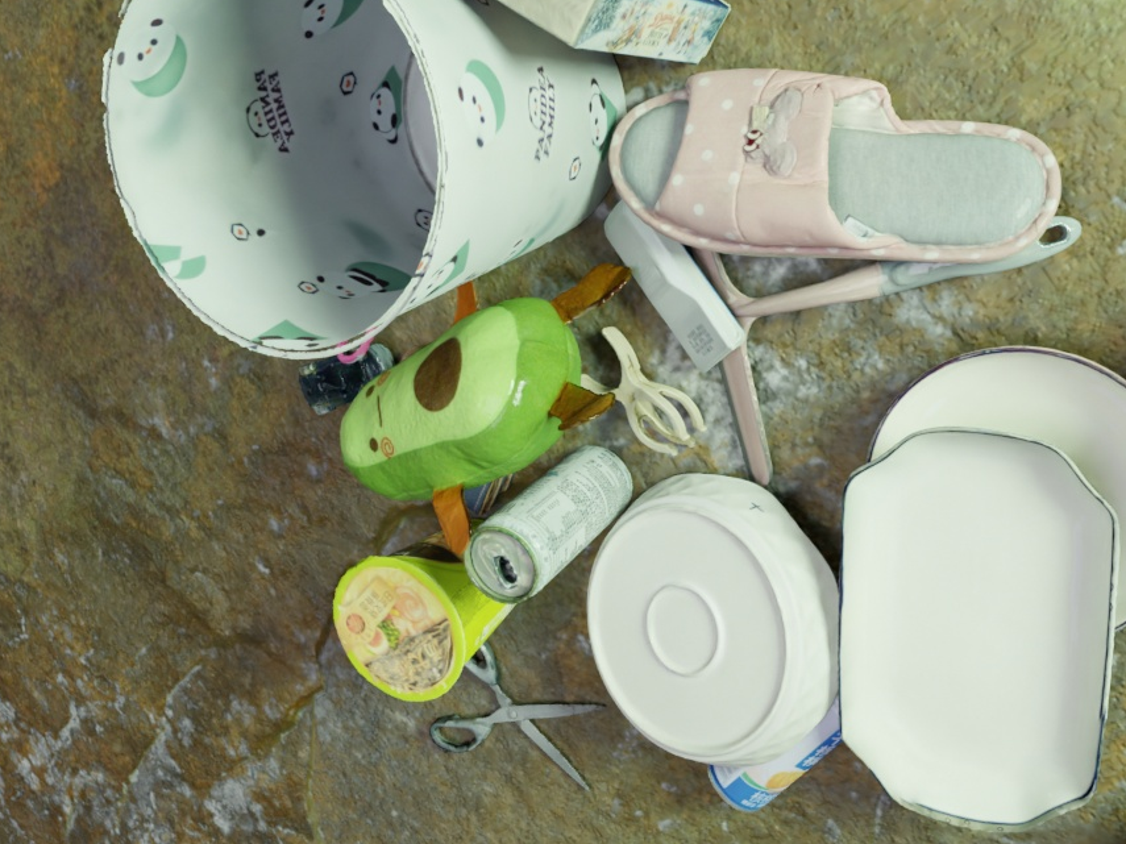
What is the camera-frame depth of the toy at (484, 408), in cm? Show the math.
Edge pixels: (387, 497), (620, 265)
Real size across the view ≈ 22.0 cm
Size in the image = √((620 - 387)² + (497 - 265)²) = 329 px
Focal length ≈ 1210 px
Distance from the camera = focal length × real size / size in the image = 1210 × 22.0 / 329 = 80.9 cm
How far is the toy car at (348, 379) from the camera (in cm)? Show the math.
Edge pixels: (303, 395), (392, 352)
Real size across the view ≈ 7.8 cm
Size in the image = √((392 - 303)² + (395 - 352)²) = 99 px
Distance from the camera = focal length × real size / size in the image = 1210 × 7.8 / 99 = 95.3 cm
